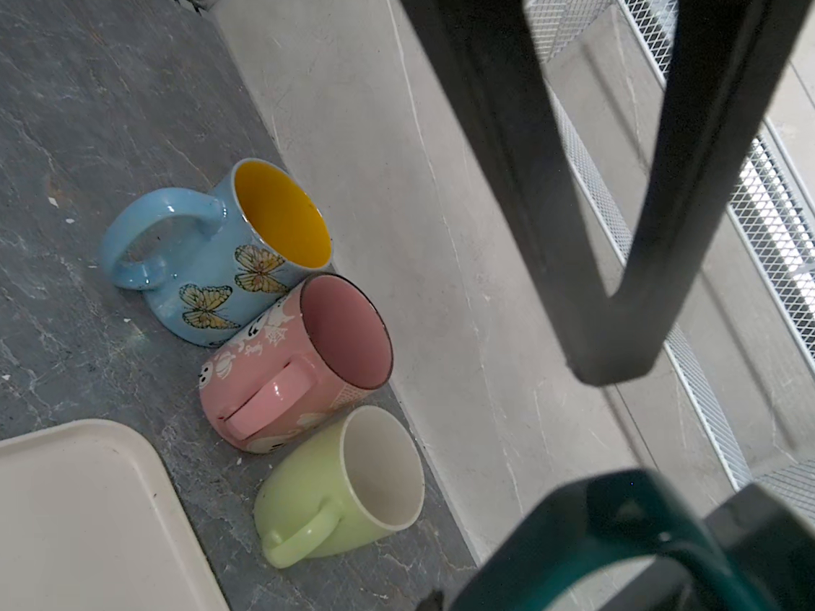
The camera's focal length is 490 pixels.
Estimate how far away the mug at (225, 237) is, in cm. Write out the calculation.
True size ~ 12.6 cm
Opposite edges: (146, 296), (296, 185)
Apparent size = sqrt((296 - 146)**2 + (296 - 185)**2) = 187 px
Depth = focal length * true size / apparent size = 490 * 12.6 / 187 = 33.0 cm
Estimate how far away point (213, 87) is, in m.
0.525
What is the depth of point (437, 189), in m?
0.554
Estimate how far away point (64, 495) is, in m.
0.258
